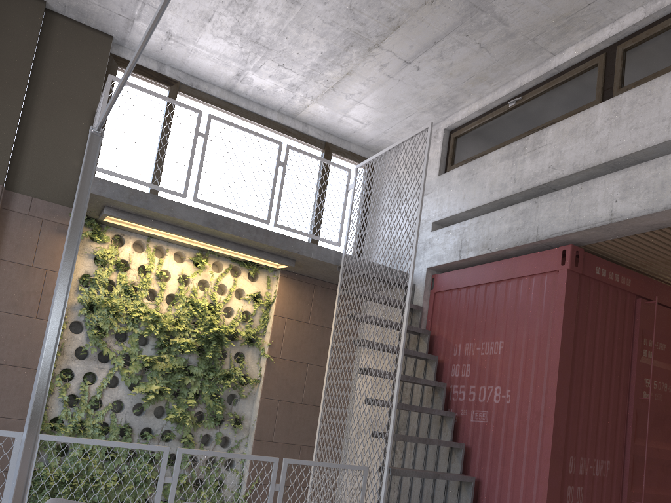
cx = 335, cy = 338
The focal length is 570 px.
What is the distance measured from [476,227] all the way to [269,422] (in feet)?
10.7

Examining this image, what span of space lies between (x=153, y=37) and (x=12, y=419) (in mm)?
4234

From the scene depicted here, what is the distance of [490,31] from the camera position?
5.34m

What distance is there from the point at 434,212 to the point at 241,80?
2750mm

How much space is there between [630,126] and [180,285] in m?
4.74

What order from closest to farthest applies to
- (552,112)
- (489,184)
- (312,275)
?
(552,112)
(489,184)
(312,275)

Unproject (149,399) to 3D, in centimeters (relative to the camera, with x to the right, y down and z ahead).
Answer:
(-204, 68, 628)

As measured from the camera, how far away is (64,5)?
5857 mm

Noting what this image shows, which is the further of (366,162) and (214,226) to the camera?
(366,162)

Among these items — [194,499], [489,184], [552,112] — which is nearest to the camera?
[552,112]

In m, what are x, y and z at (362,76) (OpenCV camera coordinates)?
(0.30, -2.88, 6.32)

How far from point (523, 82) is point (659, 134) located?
1.87 metres

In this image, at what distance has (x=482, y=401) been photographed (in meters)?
5.66

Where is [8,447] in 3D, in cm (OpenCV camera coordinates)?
(-317, 106, 556)

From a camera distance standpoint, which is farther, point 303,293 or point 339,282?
point 303,293

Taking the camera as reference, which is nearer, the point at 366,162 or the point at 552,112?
the point at 552,112

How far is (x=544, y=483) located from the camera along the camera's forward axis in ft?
15.9

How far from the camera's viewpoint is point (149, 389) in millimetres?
6221

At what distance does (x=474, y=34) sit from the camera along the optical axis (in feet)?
17.8

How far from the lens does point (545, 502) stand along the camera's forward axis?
479cm

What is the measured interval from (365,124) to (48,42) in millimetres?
3635

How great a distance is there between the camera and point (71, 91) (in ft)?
19.7

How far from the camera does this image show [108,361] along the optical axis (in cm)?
630
